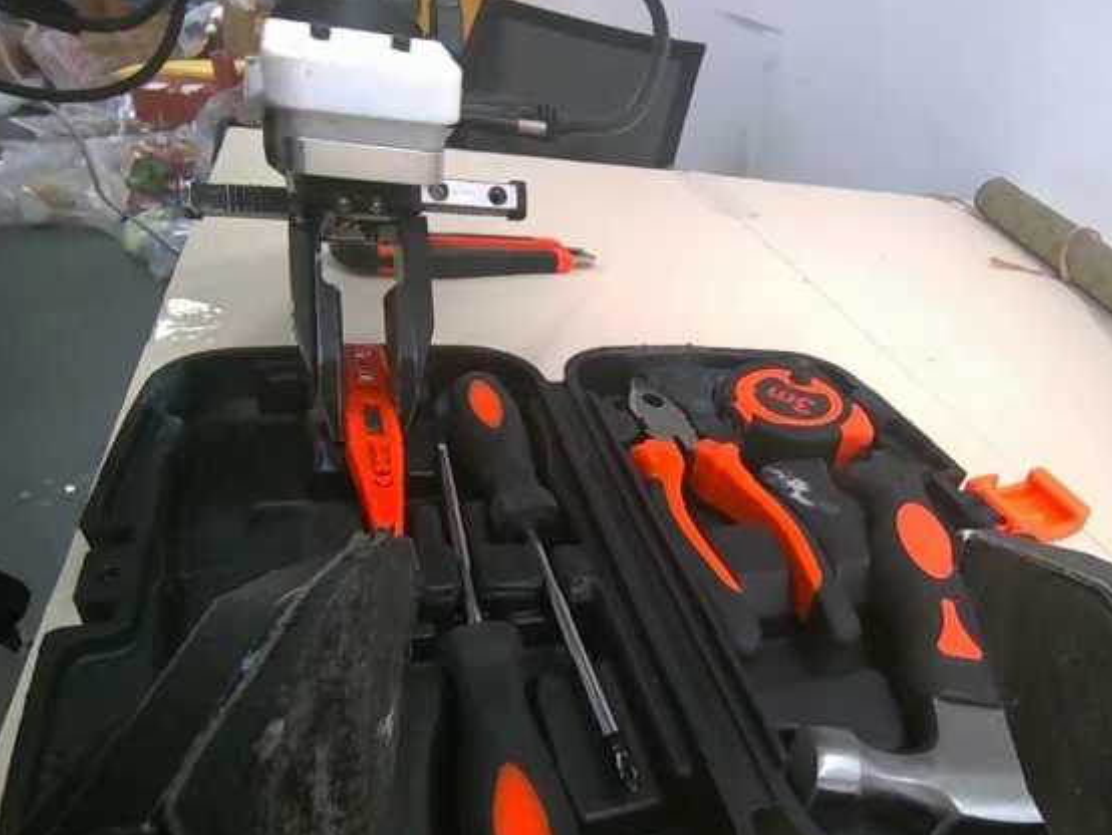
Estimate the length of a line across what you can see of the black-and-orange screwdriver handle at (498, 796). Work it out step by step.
Physical size ≈ 2.4 cm
Edge pixels: (454, 806), (561, 784)
Size in pixels = √((561 - 454)² + (806 - 784)²) = 109 px
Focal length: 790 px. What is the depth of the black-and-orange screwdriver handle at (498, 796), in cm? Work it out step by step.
Depth = focal length · physical size / size in pixels = 790 · 2.4 / 109 = 17.4 cm
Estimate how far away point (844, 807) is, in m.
0.186
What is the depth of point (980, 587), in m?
0.096
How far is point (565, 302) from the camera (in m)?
0.445
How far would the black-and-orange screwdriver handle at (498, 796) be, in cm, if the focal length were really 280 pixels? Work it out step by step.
Depth = focal length · physical size / size in pixels = 280 · 2.4 / 109 = 6.2 cm
